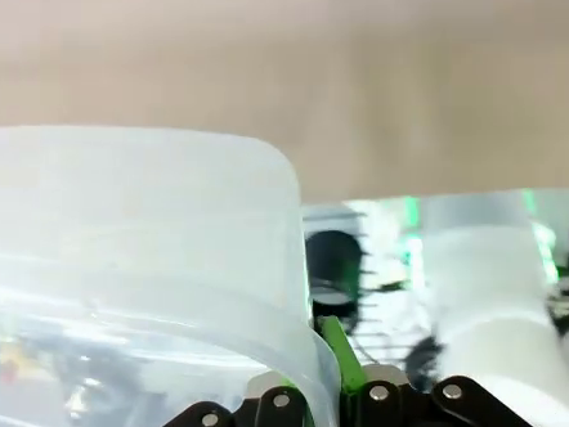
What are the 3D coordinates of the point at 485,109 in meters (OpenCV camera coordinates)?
(0.133, -0.070, 0.286)

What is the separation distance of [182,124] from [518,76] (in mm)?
234

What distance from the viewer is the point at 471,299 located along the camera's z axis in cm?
37.5

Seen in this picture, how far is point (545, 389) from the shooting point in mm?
284

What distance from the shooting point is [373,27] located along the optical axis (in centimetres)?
26.8

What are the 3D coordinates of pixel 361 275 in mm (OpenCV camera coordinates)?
(87, 71, 523)

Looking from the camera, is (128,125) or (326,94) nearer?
(326,94)

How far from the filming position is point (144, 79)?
31.2 centimetres

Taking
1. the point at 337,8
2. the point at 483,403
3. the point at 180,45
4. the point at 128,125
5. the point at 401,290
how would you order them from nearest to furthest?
the point at 483,403 → the point at 337,8 → the point at 180,45 → the point at 128,125 → the point at 401,290

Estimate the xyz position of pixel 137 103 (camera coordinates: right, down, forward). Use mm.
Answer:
(-108, -81, 325)

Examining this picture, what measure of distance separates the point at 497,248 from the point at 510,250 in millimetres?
13

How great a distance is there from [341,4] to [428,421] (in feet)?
0.78

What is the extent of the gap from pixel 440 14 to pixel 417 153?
3.91 inches

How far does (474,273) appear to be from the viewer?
40.1cm

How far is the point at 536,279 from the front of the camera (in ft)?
1.25

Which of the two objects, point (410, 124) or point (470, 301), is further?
point (470, 301)

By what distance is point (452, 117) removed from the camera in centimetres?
29.5

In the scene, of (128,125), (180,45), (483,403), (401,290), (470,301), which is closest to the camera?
(483,403)

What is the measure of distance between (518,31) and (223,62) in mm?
190

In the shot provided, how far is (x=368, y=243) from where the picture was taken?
1.778ft

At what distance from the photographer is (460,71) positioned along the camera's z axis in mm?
275

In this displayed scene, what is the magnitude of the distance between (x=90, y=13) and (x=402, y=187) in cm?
25.5
